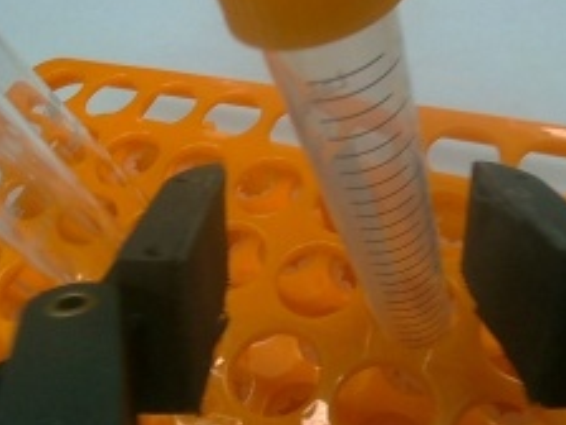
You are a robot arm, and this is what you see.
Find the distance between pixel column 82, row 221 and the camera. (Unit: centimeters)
9.4 cm
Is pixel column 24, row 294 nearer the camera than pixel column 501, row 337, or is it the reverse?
pixel column 501, row 337
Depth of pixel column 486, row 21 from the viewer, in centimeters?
24.8 cm
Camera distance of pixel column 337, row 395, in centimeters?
10.6 cm
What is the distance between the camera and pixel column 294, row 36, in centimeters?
5.5 cm
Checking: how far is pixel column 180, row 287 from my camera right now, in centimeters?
6.9 cm
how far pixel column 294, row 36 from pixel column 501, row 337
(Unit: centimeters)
5.7 cm
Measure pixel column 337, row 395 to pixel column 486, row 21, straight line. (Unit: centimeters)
20.6 cm
